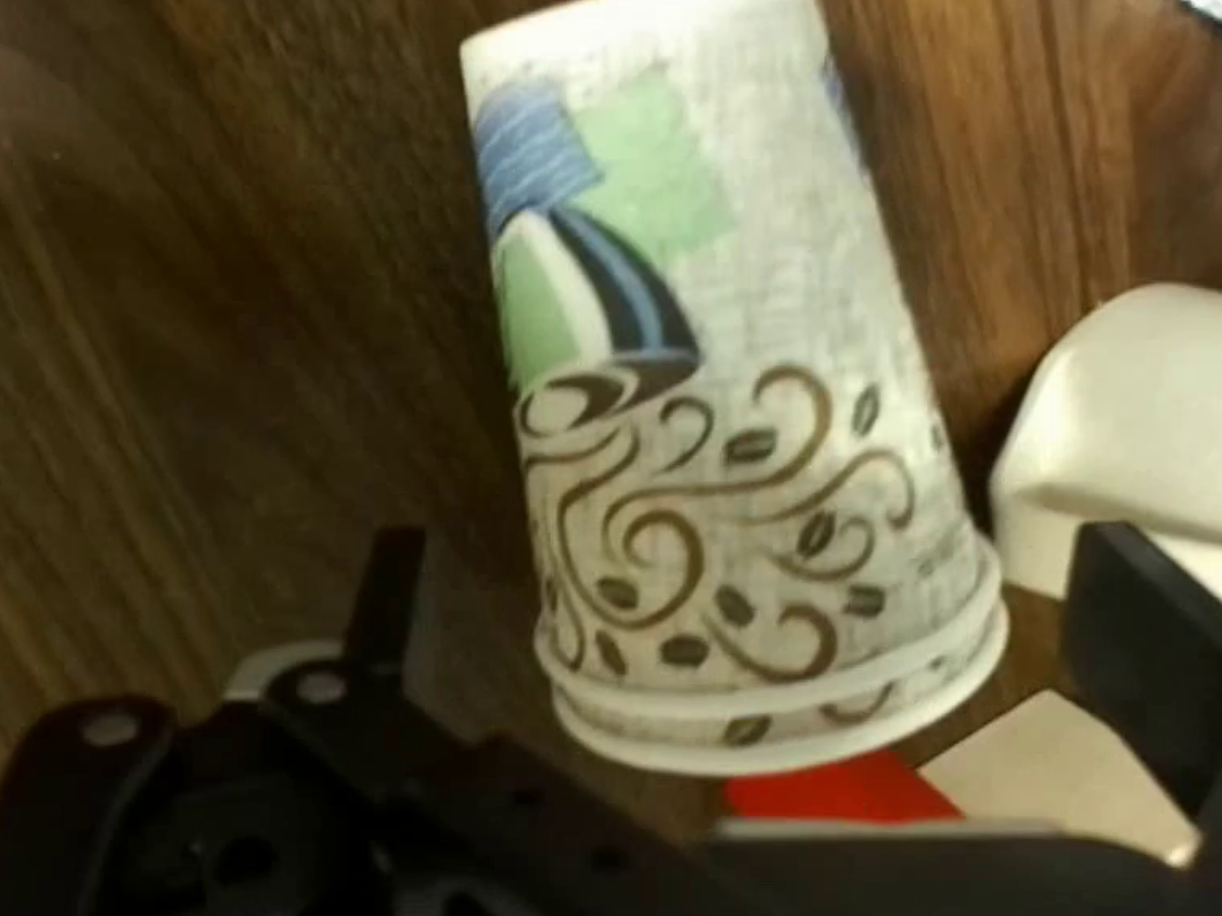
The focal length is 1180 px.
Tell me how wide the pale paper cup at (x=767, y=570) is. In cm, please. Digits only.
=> 6.4
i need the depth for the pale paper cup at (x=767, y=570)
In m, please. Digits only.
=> 0.173
